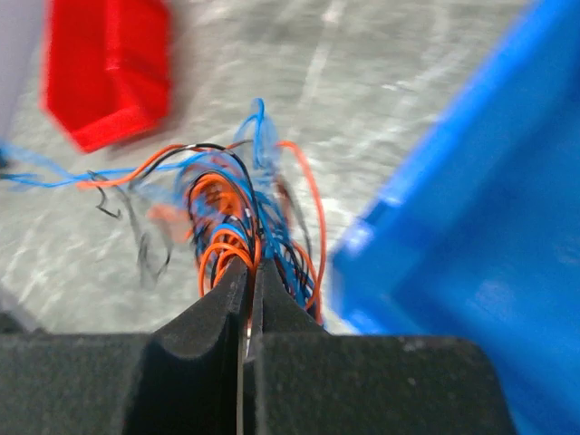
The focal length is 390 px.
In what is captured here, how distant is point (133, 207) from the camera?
0.428m

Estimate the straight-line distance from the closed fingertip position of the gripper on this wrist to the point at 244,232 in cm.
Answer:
1.3

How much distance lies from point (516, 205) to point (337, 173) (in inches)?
4.92

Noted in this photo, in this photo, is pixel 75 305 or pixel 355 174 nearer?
pixel 355 174

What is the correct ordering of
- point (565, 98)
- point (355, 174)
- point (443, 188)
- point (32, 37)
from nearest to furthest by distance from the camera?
1. point (443, 188)
2. point (565, 98)
3. point (355, 174)
4. point (32, 37)

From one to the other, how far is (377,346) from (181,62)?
0.449 metres

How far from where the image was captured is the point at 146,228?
41.3 cm

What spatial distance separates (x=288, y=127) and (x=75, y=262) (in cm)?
31.6

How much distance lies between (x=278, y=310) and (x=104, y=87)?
475 millimetres

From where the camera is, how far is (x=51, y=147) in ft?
1.732

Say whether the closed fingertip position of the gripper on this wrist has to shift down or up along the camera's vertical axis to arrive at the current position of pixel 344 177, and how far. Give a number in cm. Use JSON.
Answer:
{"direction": "up", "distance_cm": 5.0}

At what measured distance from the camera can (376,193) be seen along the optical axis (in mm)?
299

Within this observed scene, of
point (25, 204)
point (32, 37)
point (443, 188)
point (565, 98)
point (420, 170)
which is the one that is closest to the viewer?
point (420, 170)

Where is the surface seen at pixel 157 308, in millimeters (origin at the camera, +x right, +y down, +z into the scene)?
(-134, 92, 389)

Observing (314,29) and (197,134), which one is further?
(197,134)

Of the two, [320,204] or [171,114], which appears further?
[171,114]

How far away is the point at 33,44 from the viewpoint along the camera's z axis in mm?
614

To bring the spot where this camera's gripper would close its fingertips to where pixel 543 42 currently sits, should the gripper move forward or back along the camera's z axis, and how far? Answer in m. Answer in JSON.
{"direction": "forward", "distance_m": 0.021}

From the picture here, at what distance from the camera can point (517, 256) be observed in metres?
0.249

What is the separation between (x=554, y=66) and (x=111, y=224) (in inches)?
16.61

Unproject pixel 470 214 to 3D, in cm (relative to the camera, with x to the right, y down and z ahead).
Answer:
(11.8, -0.2, 26.5)

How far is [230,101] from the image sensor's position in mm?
382

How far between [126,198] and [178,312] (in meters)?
0.149

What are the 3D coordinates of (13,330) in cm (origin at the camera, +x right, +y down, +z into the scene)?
(-36.6, 14.9, 49.6)

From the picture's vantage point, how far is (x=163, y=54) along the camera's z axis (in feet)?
1.399

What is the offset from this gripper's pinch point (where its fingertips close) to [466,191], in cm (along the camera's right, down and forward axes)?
(12.1, -3.4, 9.6)

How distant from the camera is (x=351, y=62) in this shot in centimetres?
32.5
